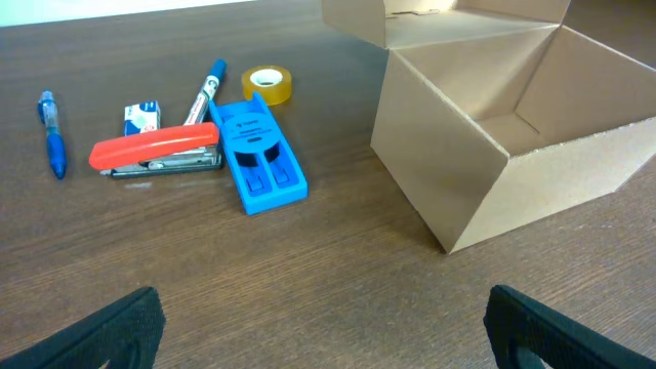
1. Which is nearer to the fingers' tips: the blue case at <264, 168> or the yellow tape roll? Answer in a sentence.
The blue case sits closer.
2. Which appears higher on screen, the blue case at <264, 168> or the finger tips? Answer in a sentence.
In the shot, the blue case at <264, 168> appears higher than the finger tips.
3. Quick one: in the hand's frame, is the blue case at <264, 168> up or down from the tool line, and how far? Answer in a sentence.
Go 1.5 inches down.
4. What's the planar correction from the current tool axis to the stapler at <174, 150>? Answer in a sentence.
It's 5.0 inches left and 0.9 inches down in the gripper's frame.
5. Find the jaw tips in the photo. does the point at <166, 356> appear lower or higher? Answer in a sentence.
The point at <166, 356> is lower in the photo.
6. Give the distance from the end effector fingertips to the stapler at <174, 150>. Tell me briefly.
Approximately 8.9 inches.
